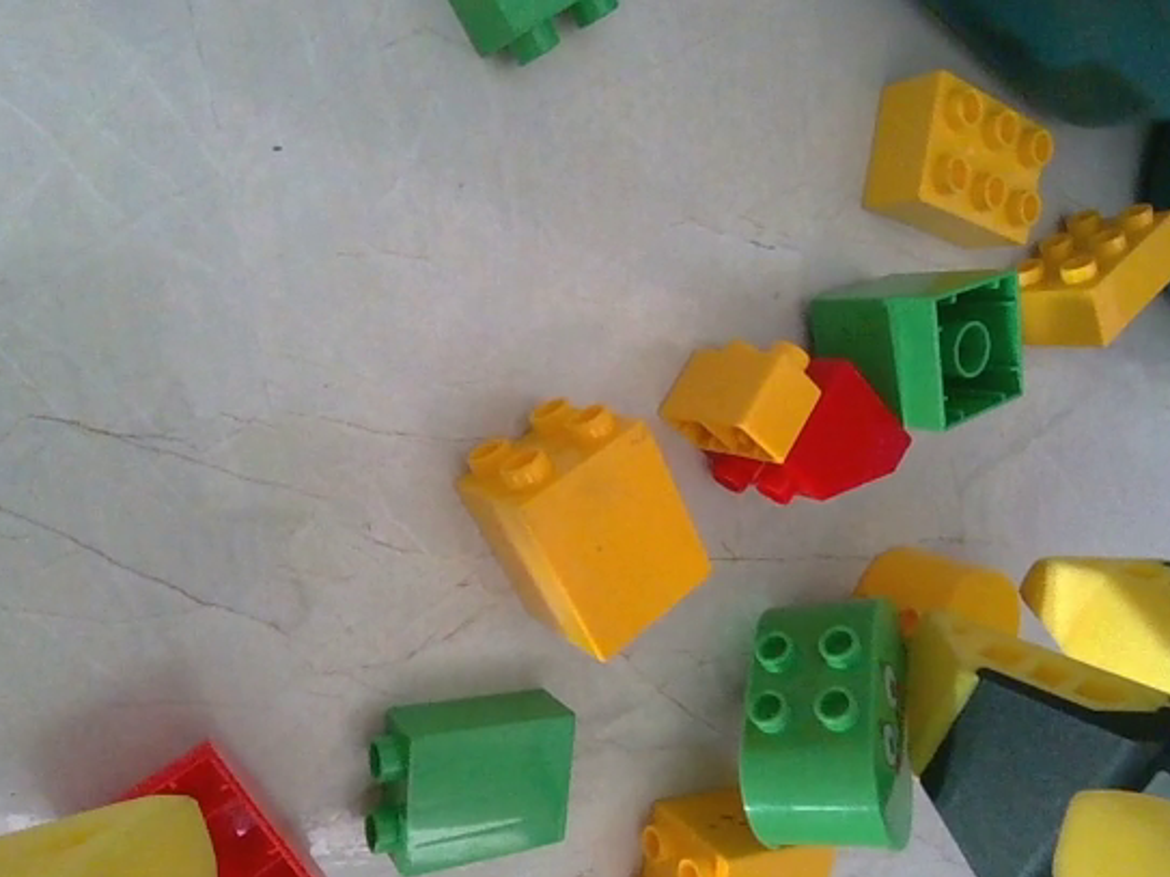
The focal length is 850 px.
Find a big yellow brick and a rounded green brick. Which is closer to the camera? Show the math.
Big yellow brick: pixel (585, 529), depth ≈ 16.1 cm
Rounded green brick: pixel (828, 722), depth ≈ 18.8 cm
Compare the depths: 16.1 < 18.8
Closer: big yellow brick
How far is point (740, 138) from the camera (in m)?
0.201
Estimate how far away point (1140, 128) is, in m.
0.287
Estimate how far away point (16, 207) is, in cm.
13.0
